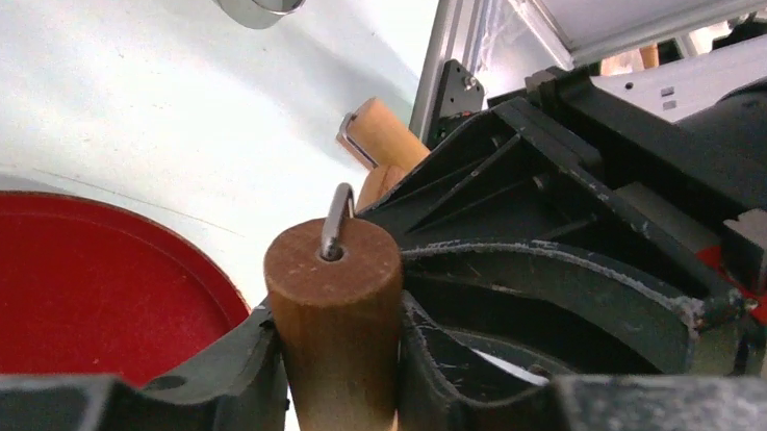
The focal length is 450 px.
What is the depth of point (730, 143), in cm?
11.1
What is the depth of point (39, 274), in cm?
26.1
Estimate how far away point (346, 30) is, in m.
0.423
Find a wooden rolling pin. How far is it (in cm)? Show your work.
Pixel: (331, 267)
Opposite edges: (280, 337), (399, 337)
Span in pixels = 399 - 280 = 119 px
Physical span: about 2.7 cm
Depth = focal length * physical span / span in pixels = 450 * 2.7 / 119 = 10.2 cm
